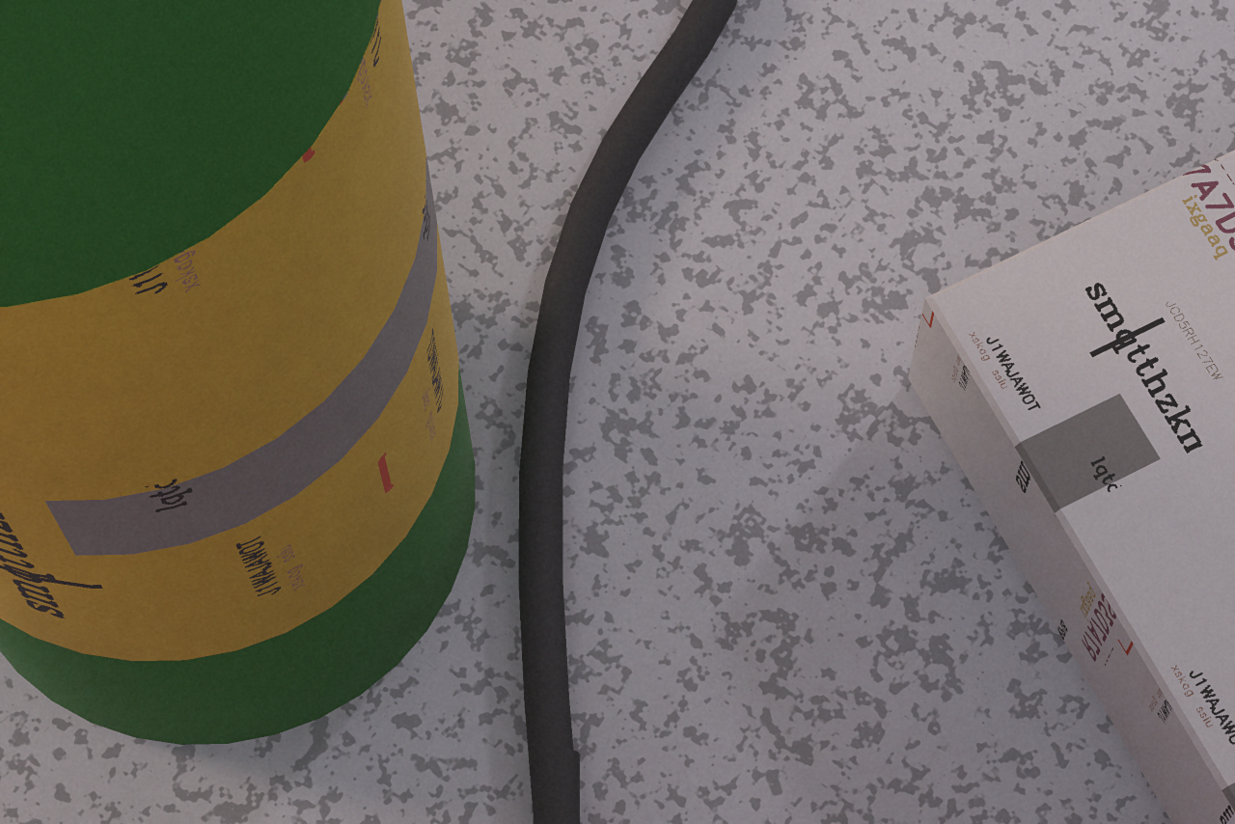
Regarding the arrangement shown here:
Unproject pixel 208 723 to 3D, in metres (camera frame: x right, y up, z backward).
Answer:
(-0.056, -0.043, -0.397)

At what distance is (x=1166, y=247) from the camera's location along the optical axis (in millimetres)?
401

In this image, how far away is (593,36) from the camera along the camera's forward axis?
44.9cm

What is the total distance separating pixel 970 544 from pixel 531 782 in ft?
0.237

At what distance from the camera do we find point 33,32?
0.231 meters

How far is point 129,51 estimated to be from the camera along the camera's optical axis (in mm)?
237

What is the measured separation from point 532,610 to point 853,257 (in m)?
0.074

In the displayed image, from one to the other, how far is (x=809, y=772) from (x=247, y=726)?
0.078m

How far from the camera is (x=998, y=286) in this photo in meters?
0.399

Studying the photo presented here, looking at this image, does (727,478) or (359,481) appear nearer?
(359,481)

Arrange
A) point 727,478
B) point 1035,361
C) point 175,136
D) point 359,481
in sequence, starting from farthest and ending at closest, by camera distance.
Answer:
point 727,478, point 1035,361, point 359,481, point 175,136

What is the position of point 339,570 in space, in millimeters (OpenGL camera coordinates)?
(-35, -20, -364)

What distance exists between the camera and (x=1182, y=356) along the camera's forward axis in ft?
1.295

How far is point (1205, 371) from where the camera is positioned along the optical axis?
1.292 ft

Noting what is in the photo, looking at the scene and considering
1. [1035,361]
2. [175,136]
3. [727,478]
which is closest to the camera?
[175,136]

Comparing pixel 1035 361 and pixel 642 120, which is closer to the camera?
pixel 1035 361

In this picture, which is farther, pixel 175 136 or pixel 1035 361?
pixel 1035 361

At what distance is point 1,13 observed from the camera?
0.229m

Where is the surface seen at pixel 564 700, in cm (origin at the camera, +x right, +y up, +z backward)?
(-0.7, -4.0, -40.4)

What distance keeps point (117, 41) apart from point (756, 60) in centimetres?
22.2

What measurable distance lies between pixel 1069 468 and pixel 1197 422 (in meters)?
0.019

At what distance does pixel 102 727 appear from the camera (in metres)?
0.408

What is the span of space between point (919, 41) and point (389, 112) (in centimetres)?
17.1
